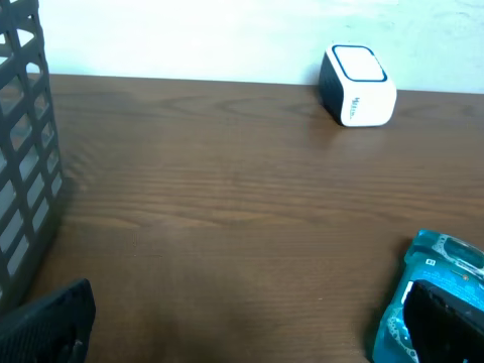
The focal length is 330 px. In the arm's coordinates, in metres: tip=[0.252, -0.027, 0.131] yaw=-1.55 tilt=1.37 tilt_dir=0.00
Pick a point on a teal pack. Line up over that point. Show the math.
Teal pack: pixel (445, 261)
Where the gripper would land: below the picture
Error right in the picture ≈ 0.165 m
Error up in the picture ≈ 0.108 m
Picture right, in the arm's axes = (cos(yaw), sin(yaw)) = (cos(-1.55), sin(-1.55)) = (0.021, -1.000)
Picture up, in the arm's axes = (-sin(yaw), cos(yaw)) = (1.000, 0.021)
Move = error right × picture right + error up × picture up = 0.165 × (0.021, -1.000) + 0.108 × (1.000, 0.021) = (0.111, -0.163) m
Target = tip + move = (0.252, -0.027) + (0.111, -0.163) = (0.363, -0.190) m
Distance to move = √(0.111² + (-0.163)²) = 0.197 m
Already lined up (within 0.02 m)? 0.197 ≥ 0.02, so no
